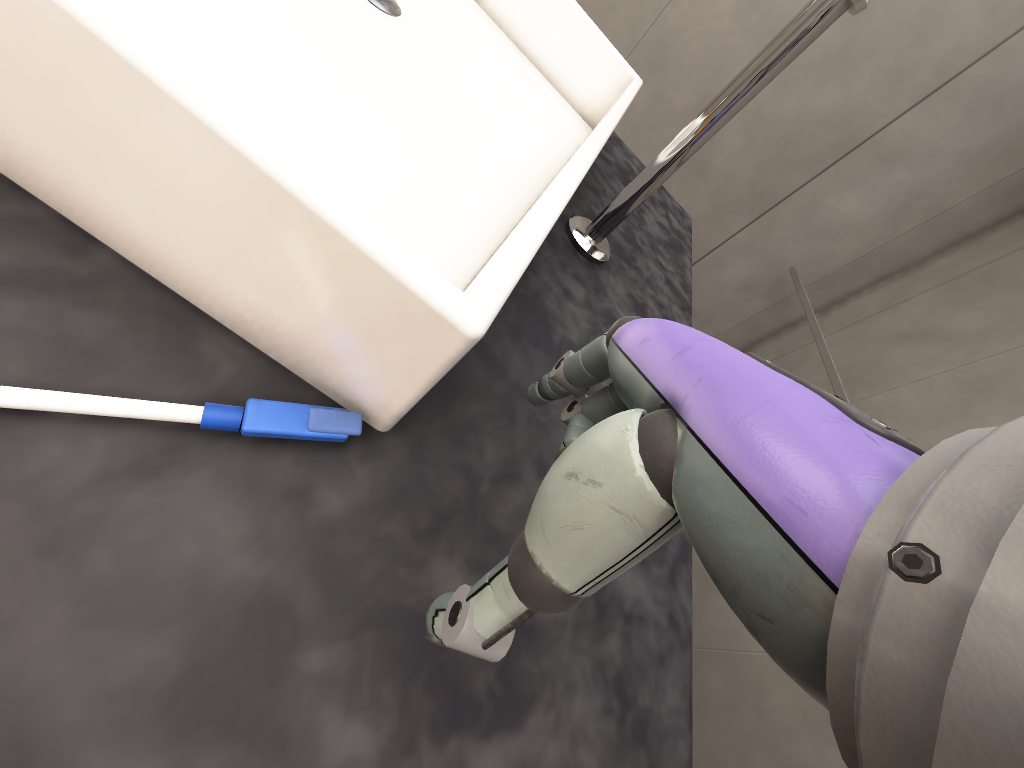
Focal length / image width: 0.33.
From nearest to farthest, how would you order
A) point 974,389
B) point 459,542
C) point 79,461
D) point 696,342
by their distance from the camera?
point 696,342 < point 79,461 < point 459,542 < point 974,389

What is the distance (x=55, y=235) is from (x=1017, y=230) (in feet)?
6.658

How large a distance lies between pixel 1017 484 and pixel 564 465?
0.065 m

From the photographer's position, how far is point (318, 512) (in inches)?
7.27

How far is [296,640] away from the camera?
16.0 cm

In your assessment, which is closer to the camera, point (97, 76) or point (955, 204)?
point (97, 76)

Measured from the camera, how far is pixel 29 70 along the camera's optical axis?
0.413ft

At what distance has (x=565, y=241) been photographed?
0.460m

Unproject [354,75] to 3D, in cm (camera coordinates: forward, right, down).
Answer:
(33.1, -13.8, -27.0)

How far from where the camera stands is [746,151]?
1.280 meters

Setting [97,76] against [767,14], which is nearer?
[97,76]

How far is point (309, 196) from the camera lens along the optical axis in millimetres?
126

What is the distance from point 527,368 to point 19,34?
27.8cm

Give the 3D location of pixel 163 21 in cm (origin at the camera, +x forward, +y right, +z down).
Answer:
(23.8, -22.0, -22.9)

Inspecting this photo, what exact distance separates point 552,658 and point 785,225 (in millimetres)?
1693

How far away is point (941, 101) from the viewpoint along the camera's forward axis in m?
1.069

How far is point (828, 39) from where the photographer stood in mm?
1059

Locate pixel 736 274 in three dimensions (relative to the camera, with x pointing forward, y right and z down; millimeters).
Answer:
(1555, 923, -450)

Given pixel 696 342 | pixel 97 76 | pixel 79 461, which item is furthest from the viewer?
pixel 79 461

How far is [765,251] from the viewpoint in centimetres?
146.4

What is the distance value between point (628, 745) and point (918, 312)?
1.659m

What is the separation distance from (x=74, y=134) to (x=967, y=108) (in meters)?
1.842

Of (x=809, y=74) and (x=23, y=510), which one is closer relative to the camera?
(x=23, y=510)
